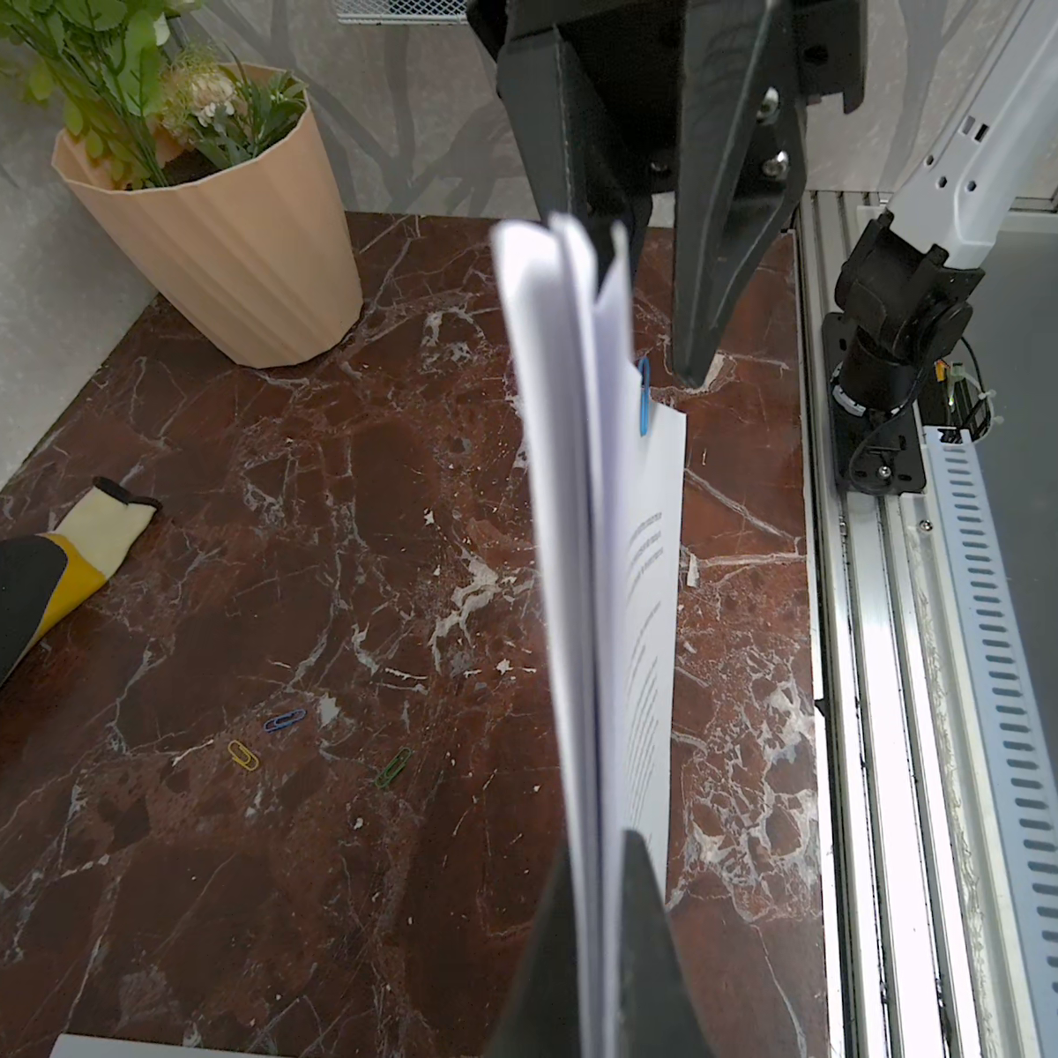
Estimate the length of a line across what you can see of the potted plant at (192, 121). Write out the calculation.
Physical span: about 17.6 cm
Edge pixels: (90, 210), (255, 67)
Span in pixels = sqrt((255 - 90)^2 + (210 - 67)^2) = 218 px
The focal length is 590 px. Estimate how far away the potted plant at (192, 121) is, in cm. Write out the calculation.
Depth = focal length * physical span / span in pixels = 590 * 17.6 / 218 = 47.6 cm
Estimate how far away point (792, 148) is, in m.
0.166
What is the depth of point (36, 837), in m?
0.382
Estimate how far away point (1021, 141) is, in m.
0.354
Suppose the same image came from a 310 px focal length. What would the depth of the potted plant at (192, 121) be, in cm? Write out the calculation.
Depth = focal length * physical span / span in pixels = 310 * 17.6 / 218 = 25.0 cm
